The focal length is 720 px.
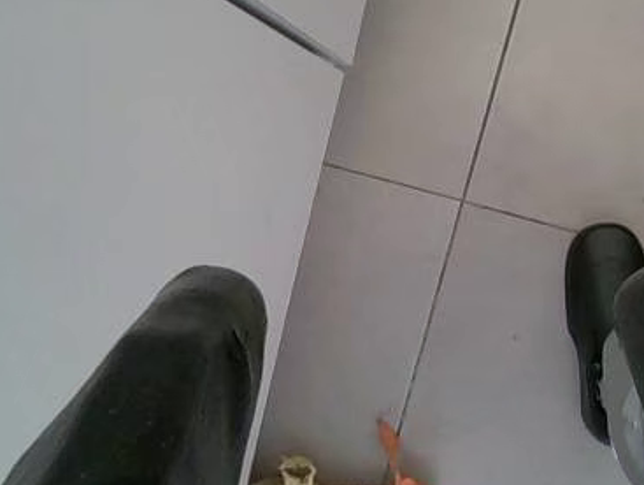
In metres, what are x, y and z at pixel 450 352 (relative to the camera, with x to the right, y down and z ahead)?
(0.124, 0.106, 0.677)

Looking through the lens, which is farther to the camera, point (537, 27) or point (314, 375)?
point (314, 375)

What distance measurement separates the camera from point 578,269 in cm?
60.7

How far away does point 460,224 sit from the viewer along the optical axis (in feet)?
2.184

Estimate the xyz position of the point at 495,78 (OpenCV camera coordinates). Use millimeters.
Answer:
(156, -147, 630)

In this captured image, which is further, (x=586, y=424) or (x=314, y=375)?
(x=314, y=375)

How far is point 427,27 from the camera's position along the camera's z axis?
2.100 feet

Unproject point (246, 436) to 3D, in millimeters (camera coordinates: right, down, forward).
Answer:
(-10, 26, 97)

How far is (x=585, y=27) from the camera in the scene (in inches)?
23.78

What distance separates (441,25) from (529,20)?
77mm

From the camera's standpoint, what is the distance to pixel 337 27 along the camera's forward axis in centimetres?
53.6

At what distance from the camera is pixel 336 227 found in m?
0.688

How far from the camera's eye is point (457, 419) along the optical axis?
678 mm

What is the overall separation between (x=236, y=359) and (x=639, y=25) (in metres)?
0.610

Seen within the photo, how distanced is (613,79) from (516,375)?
11.04 inches

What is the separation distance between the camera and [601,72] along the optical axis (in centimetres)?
60.5

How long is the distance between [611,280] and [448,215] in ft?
0.530

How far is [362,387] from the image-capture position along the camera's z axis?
0.704 m

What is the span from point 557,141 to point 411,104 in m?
0.136

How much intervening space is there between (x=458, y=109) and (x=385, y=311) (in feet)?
0.671
